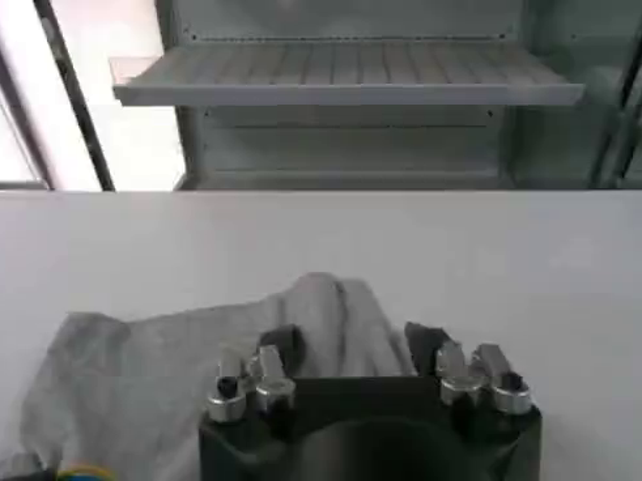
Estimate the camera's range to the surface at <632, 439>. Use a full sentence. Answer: The surface at <632, 439> lies at roughly 17.4 cm from the camera.
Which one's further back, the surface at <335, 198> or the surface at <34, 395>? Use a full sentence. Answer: Given the surface at <335, 198> and the surface at <34, 395>, the farther one from the lens is the surface at <335, 198>.
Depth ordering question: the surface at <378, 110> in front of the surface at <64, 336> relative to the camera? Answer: no
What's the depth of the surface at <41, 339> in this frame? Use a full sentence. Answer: The distance from the camera to the surface at <41, 339> comes out to 23.9 cm.
